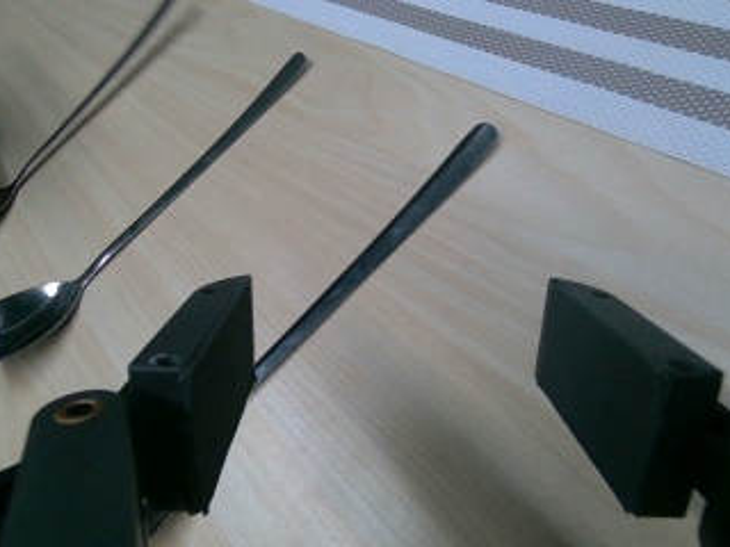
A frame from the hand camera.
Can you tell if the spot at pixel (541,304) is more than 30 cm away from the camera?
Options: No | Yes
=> No
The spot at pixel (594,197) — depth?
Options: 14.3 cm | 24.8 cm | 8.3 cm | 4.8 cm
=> 14.3 cm
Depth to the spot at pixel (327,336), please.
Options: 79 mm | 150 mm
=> 150 mm
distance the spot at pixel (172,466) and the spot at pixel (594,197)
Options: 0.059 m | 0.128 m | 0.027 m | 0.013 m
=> 0.128 m
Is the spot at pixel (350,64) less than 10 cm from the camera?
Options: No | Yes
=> No
